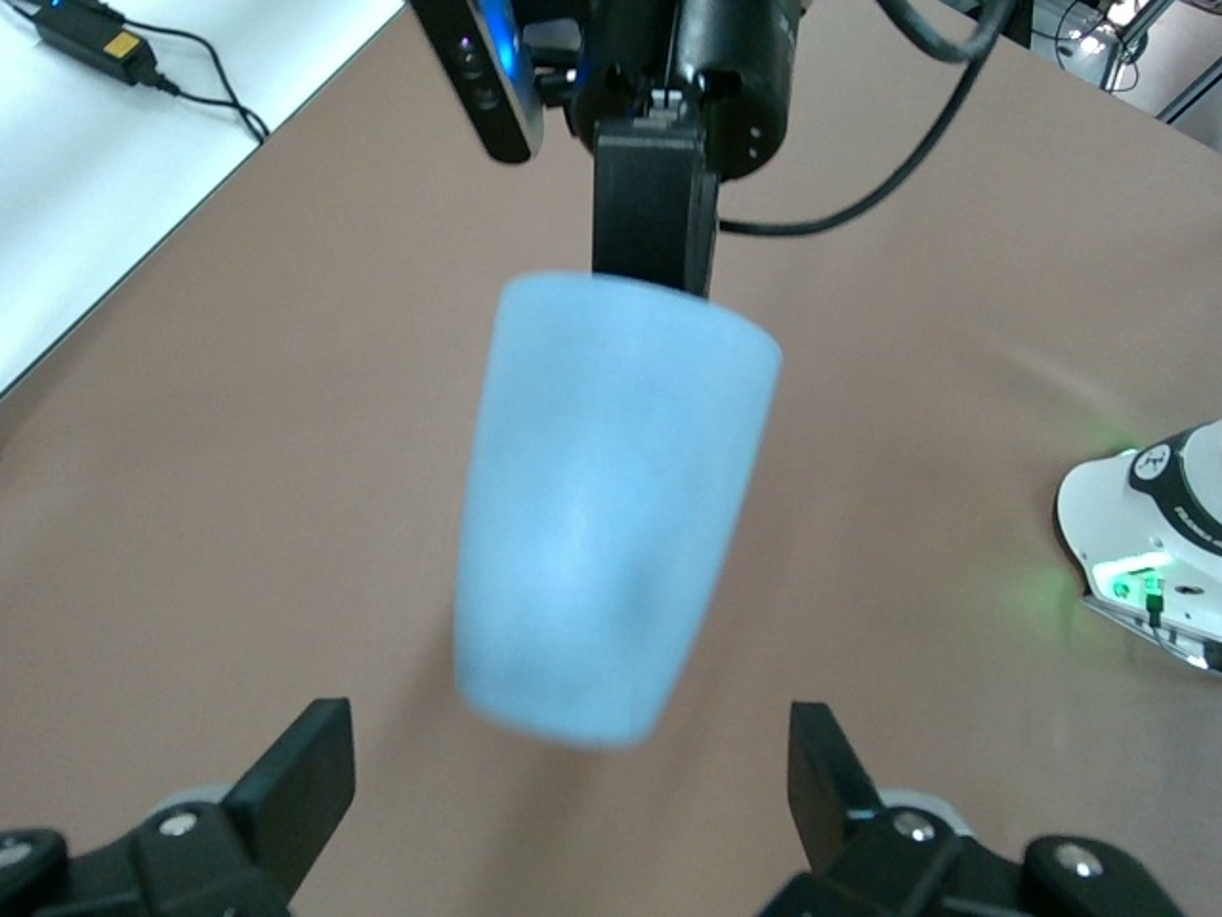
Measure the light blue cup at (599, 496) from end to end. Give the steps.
True size ≈ 13.0 cm
Edges: (540, 734), (652, 285)
Size in pixels = sqrt((652 - 540)^2 + (734 - 285)^2) = 463 px
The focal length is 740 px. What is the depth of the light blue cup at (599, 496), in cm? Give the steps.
Depth = focal length * true size / size in pixels = 740 * 13.0 / 463 = 20.8 cm
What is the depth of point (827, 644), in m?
0.69
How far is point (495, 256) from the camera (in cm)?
78.3
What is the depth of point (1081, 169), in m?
1.00
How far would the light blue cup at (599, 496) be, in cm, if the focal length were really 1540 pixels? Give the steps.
Depth = focal length * true size / size in pixels = 1540 * 13.0 / 463 = 43.2 cm
